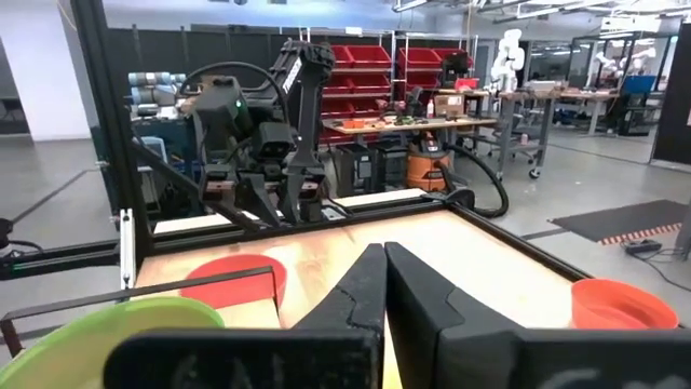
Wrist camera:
**Tell me the distance between the point at (167,58) and the point at (633,70).
(1) 6.32m (2) 13.83m**
1

**Along the viewing direction, how far away is the point at (179,32)?
(1) 0.88m (2) 1.92m (3) 4.17m (4) 0.41m**
3

**What's the z-distance of the point at (167,58) from the camera?
(1) 0.47m (2) 2.02m (3) 4.19m (4) 0.98m**
3

**What's the z-distance of the point at (633,70) from the camera?
(1) 4.97m (2) 2.51m (3) 1.26m (4) 0.64m**
1

**farther from camera: the point at (537,50) than the point at (224,34)?
(1) Yes (2) No**
1

